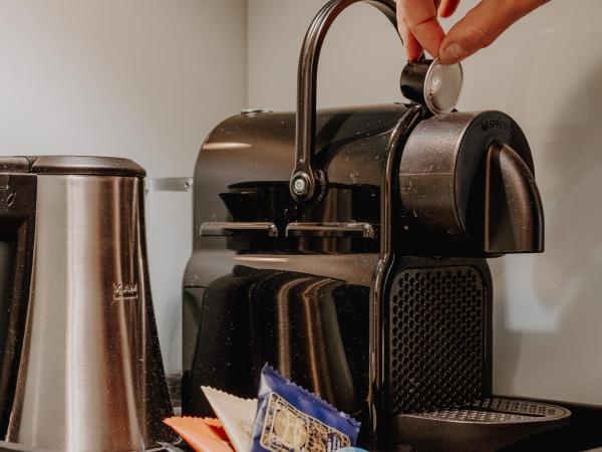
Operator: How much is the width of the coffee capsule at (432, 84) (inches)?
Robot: 1.5 inches
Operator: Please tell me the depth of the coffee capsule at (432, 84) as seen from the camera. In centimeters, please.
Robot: 73.8 centimeters
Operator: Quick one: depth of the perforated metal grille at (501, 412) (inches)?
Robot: 29.2 inches
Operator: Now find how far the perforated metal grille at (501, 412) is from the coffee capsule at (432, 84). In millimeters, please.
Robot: 207 millimeters
